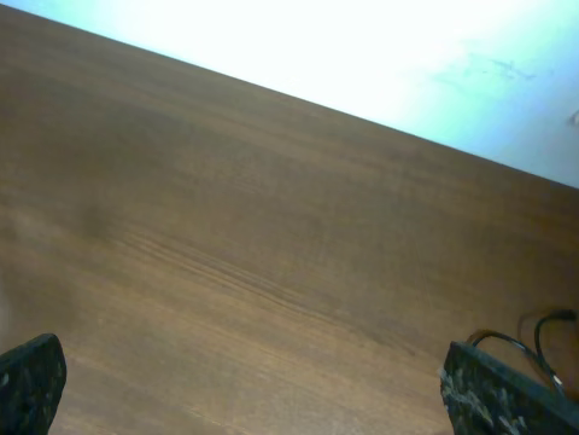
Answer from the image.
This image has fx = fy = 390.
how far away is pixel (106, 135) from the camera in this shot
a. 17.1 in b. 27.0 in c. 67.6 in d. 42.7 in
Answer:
b. 27.0 in
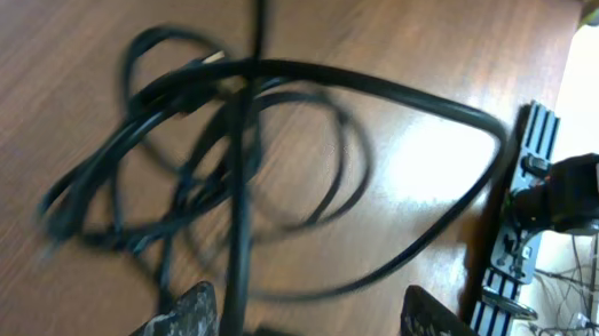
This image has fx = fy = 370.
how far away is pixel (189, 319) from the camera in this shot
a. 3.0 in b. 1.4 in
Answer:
a. 3.0 in
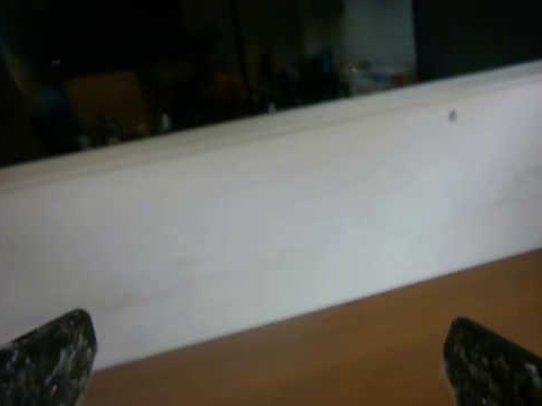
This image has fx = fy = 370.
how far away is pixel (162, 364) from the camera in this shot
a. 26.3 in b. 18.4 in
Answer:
a. 26.3 in
